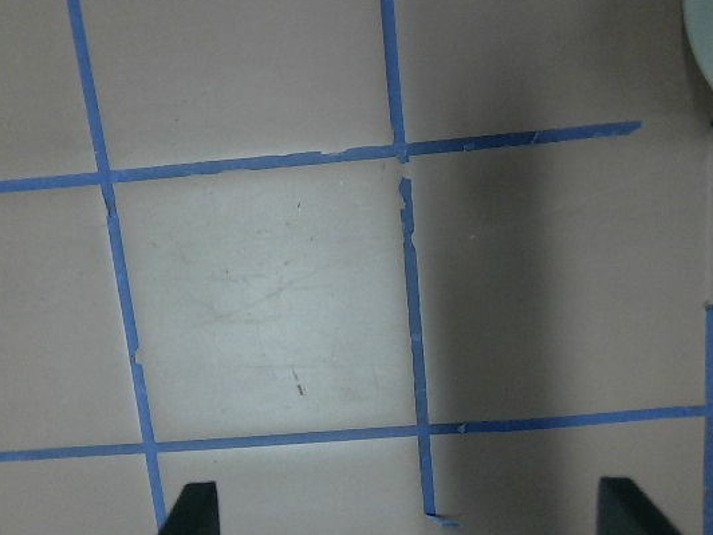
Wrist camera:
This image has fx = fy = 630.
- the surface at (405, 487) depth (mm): 539
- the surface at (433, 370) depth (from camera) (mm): 516
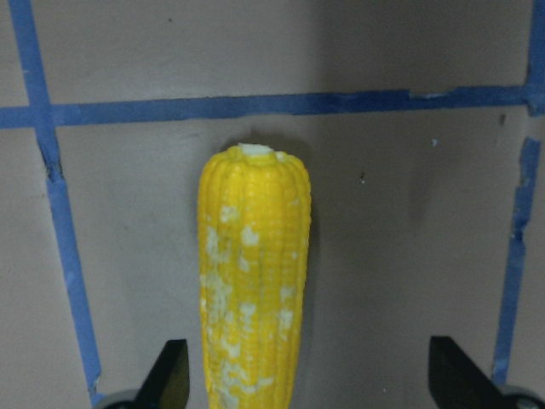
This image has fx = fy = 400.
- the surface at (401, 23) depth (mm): 176
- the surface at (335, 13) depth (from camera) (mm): 173
